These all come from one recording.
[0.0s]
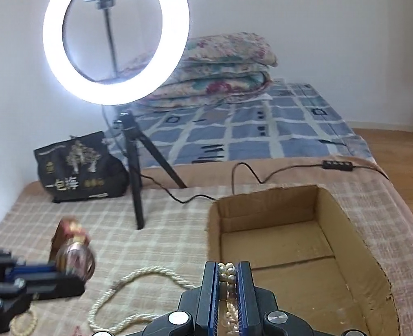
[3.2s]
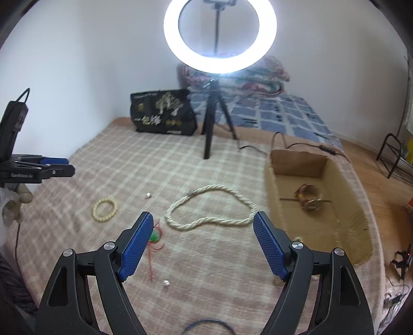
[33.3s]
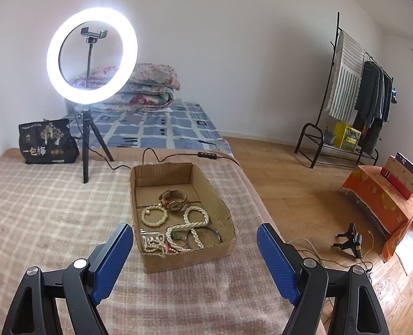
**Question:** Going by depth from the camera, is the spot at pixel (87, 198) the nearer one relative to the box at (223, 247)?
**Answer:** no

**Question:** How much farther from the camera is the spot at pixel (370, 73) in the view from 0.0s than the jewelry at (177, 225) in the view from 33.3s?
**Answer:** 93 centimeters

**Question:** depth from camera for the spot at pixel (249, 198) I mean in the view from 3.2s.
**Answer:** 29 centimeters

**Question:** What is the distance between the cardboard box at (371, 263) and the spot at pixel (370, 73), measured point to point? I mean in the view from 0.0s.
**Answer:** 155 centimeters

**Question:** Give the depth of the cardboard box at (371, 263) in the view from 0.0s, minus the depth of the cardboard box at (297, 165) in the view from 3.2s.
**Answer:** -11 centimeters

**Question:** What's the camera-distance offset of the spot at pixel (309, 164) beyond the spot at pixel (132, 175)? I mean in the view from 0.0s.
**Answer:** 9 centimeters

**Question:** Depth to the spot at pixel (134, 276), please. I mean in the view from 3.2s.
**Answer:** 18 centimeters

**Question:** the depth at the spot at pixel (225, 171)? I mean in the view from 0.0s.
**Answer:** 54 centimeters

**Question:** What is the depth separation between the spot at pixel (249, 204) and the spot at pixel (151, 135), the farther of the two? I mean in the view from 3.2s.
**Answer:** 24 centimeters

